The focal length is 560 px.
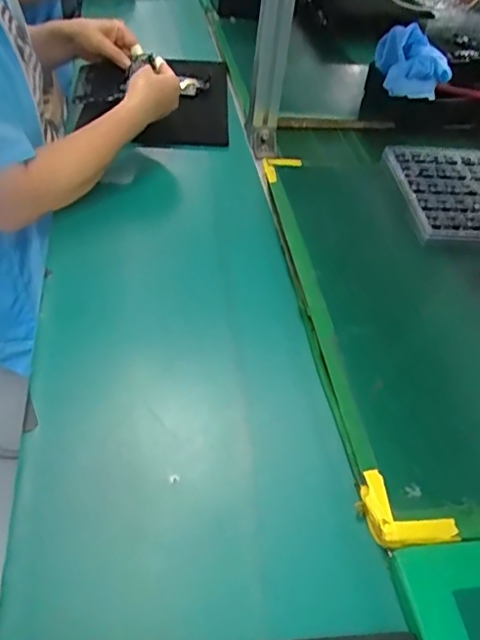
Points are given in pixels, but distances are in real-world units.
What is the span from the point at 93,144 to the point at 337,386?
16.60 inches

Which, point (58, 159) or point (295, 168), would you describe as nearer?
point (58, 159)

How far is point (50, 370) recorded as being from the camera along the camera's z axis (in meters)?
0.536

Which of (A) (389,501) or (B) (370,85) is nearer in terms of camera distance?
(A) (389,501)

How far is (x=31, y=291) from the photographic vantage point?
0.817m

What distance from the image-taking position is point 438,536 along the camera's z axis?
43.5 centimetres

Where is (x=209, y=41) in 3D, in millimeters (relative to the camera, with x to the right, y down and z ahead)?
(-65, -587, 1202)

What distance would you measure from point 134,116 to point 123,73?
0.118 m

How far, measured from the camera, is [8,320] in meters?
0.821

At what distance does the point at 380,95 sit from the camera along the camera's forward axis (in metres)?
0.942

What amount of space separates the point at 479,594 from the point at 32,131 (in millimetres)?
725

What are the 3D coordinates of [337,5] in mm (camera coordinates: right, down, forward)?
(202, -653, 1195)

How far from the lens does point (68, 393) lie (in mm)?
520

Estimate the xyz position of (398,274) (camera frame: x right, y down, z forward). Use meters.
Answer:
(0.186, -0.053, 0.663)

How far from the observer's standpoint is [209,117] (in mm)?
960

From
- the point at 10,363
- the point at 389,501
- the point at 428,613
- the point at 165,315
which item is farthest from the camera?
the point at 10,363

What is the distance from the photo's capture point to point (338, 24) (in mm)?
1206

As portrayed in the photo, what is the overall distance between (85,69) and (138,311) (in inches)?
17.22

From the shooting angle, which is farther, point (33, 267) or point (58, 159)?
point (33, 267)

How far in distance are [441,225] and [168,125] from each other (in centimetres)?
44.9

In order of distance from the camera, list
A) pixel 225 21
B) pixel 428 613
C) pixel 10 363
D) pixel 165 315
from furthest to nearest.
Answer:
pixel 225 21 → pixel 10 363 → pixel 165 315 → pixel 428 613

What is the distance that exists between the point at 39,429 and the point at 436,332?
418 millimetres

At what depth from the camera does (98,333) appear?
58.8 centimetres
